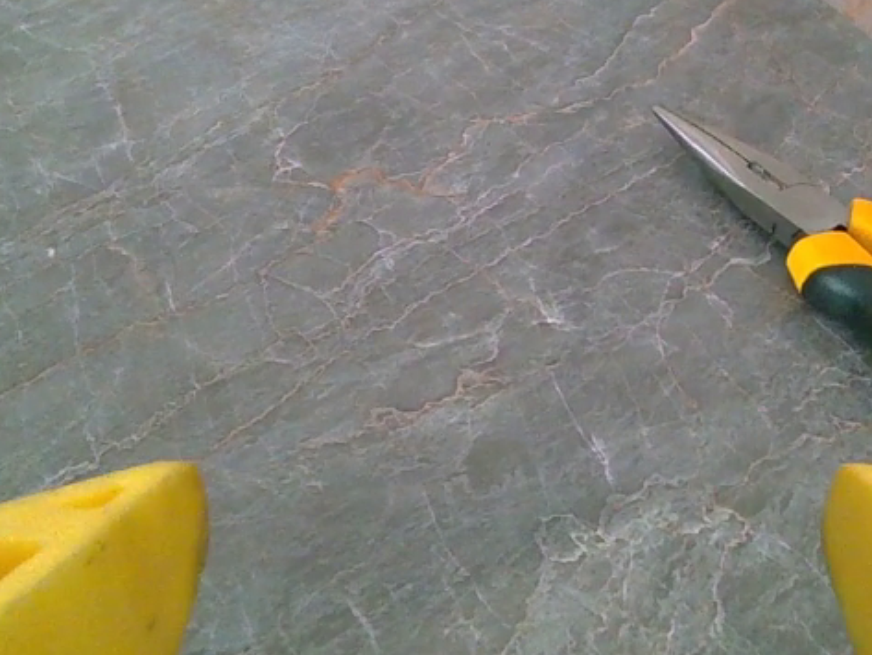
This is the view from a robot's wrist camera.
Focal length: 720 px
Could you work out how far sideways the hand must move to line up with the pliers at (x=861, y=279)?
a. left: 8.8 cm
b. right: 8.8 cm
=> b.
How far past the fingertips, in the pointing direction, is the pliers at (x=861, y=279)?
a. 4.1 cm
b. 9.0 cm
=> b.
